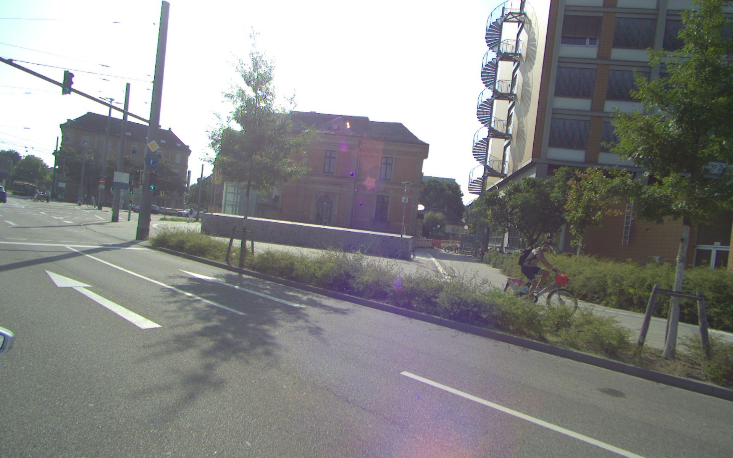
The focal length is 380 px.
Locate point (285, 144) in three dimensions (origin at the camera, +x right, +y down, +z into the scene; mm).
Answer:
(-2740, -3031, 12473)

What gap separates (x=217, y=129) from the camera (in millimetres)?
12897

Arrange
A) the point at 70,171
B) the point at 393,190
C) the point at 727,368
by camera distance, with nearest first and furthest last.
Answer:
the point at 727,368, the point at 393,190, the point at 70,171

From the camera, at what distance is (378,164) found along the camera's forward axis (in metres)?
41.0

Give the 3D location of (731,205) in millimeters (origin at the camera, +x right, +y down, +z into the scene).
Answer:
(5707, -506, 5914)

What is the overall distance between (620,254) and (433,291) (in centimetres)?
1959

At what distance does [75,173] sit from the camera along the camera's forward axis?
247ft

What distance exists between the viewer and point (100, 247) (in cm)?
1355

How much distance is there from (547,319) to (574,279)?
7722 mm

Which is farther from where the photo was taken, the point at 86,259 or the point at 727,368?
the point at 86,259

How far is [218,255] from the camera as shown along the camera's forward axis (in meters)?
13.2

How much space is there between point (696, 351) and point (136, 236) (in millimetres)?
22180

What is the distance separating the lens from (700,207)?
5849mm

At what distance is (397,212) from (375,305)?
3281 centimetres

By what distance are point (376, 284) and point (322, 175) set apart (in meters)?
33.1

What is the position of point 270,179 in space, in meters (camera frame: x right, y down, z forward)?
(-2.97, -1.74, 11.44)

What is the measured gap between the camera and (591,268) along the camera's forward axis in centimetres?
1286

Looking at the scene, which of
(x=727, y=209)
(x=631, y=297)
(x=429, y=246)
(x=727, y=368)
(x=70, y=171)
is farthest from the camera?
(x=70, y=171)

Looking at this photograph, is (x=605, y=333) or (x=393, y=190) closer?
(x=605, y=333)

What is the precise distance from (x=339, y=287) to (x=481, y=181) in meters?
29.6

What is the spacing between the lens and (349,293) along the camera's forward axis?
9278mm

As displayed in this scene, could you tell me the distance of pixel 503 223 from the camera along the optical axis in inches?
1040

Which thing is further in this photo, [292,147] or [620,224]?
[620,224]
